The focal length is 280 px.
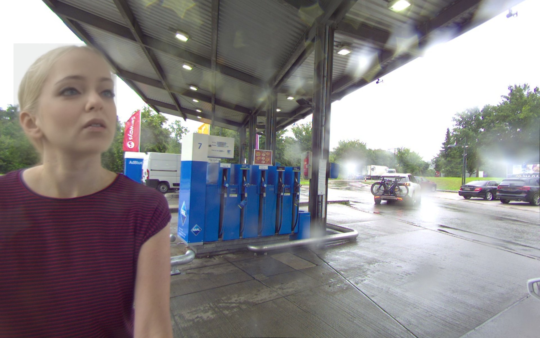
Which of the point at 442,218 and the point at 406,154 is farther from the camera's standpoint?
the point at 406,154

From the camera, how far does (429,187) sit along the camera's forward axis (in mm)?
30921

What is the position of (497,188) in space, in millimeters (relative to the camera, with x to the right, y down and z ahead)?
(14165, 1028, 17419)

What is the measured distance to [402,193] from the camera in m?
12.7

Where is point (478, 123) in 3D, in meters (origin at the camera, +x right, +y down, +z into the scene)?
(35.30, -7.74, 47.34)

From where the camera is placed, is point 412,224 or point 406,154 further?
point 406,154

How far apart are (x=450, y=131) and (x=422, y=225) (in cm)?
5220

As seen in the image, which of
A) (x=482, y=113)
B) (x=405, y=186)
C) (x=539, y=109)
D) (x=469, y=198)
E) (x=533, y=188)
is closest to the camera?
(x=405, y=186)

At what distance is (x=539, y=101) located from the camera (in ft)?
136

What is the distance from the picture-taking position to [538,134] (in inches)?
1586

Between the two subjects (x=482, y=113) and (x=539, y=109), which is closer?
(x=539, y=109)

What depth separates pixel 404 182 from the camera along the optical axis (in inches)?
517

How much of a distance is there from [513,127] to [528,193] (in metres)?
44.7

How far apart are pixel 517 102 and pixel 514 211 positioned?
144 ft

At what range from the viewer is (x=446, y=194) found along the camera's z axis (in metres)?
22.2

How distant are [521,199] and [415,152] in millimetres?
64784

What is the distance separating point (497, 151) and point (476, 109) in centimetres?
927

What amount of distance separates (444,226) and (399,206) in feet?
15.8

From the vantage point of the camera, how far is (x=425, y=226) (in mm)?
7638

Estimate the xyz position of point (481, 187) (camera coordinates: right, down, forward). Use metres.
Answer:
(14.91, 1.14, 19.70)

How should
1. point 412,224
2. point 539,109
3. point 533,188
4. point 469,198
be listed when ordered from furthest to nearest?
point 539,109 → point 469,198 → point 533,188 → point 412,224

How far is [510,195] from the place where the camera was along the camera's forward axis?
16.8m

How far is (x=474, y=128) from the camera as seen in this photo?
49459mm
